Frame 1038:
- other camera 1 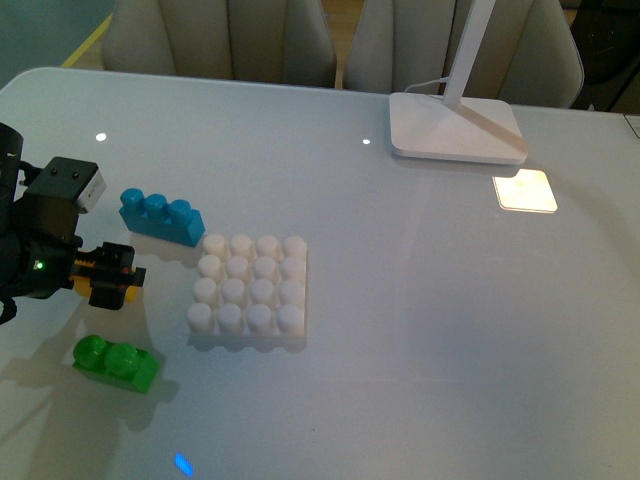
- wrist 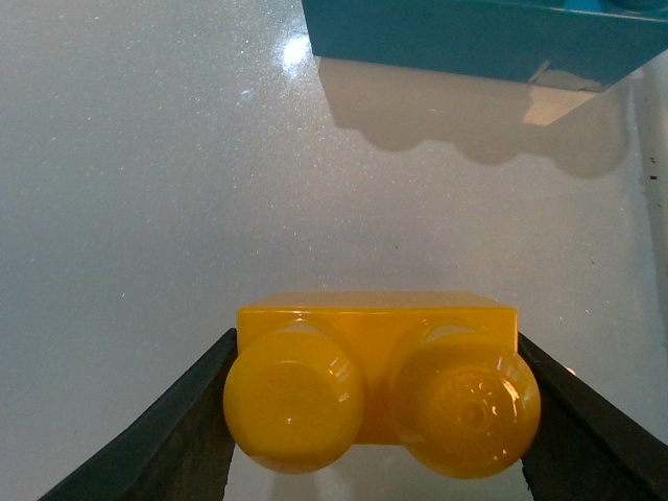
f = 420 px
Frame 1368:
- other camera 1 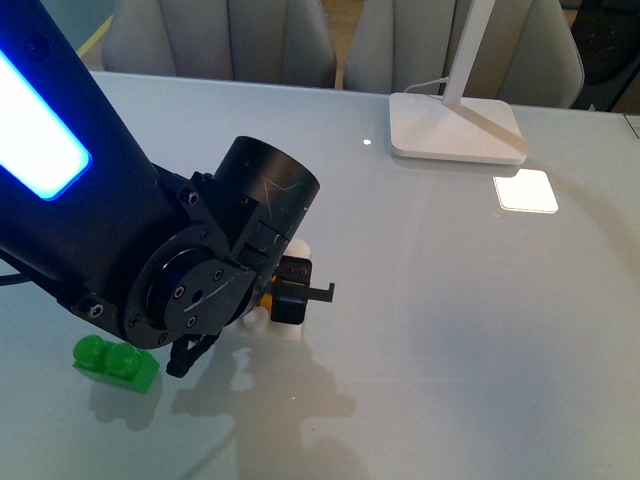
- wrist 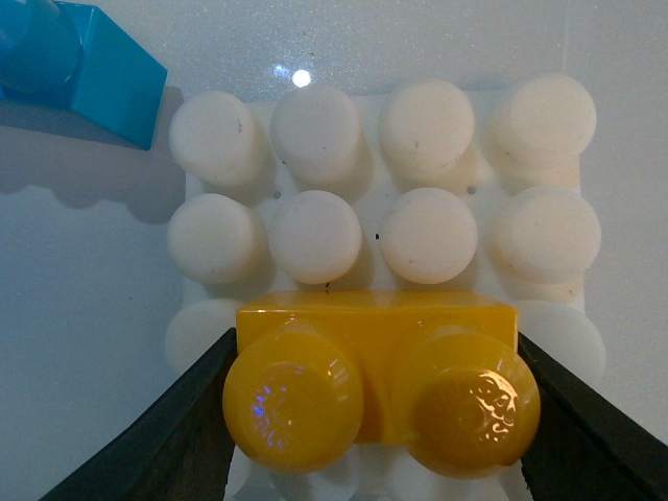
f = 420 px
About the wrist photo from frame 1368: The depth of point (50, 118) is 127 mm.
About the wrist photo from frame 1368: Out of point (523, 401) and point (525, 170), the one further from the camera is point (525, 170).
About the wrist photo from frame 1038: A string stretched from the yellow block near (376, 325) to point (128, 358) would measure 100 mm.
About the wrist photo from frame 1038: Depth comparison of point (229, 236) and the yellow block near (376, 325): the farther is point (229, 236).
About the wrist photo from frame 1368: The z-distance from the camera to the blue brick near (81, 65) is 112 mm.
